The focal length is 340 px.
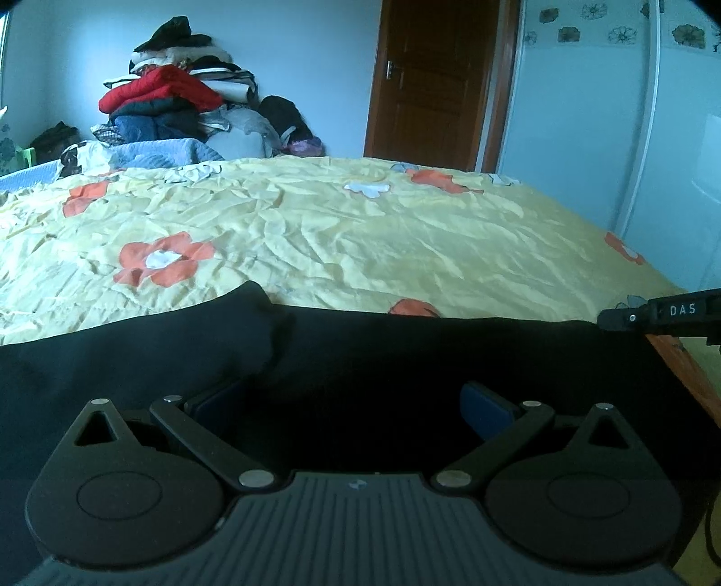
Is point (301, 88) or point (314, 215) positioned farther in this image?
point (301, 88)

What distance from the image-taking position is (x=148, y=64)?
4.207ft

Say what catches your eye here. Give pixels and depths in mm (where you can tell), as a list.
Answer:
- black pants (383, 361): 164 mm
- yellow flowered bed sheet (338, 235): 307 mm
- white wardrobe (631, 126)
- brown door (433, 86): 2025 mm

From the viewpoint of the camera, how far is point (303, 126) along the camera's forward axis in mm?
1996

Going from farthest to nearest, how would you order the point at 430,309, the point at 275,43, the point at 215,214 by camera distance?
the point at 275,43 > the point at 215,214 > the point at 430,309

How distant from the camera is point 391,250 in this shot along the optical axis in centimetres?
28.9

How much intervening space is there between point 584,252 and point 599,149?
2.335 feet

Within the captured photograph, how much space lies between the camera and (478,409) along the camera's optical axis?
0.115 meters

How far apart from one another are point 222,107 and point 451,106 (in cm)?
160.4

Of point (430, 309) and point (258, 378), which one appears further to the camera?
point (430, 309)

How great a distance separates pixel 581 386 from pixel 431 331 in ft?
0.313

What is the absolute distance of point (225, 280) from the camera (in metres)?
0.227

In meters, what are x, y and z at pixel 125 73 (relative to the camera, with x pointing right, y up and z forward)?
(-1.603, 1.585, 1.476)

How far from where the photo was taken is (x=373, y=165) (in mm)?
555

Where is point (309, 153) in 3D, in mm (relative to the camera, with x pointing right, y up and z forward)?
(-300, 948, 1966)

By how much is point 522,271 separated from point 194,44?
7.329 ft

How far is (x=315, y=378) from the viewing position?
15.2 cm

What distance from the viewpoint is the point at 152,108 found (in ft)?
3.974
